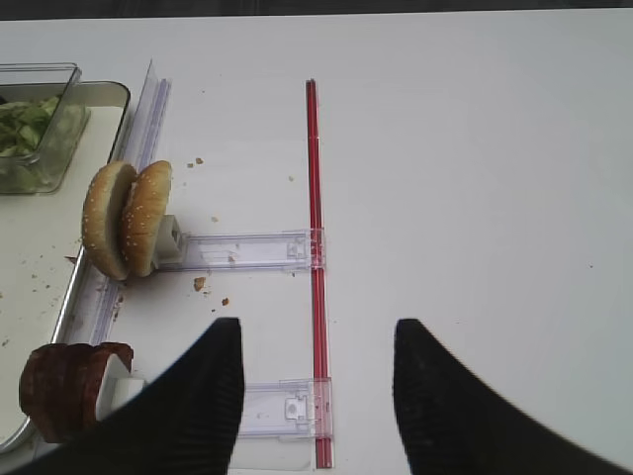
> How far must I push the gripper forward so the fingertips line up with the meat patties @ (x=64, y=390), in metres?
roughly 0.117m
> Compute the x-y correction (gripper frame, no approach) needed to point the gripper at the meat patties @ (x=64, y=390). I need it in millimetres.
left: 143mm; down: 121mm
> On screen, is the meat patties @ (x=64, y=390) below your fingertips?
yes
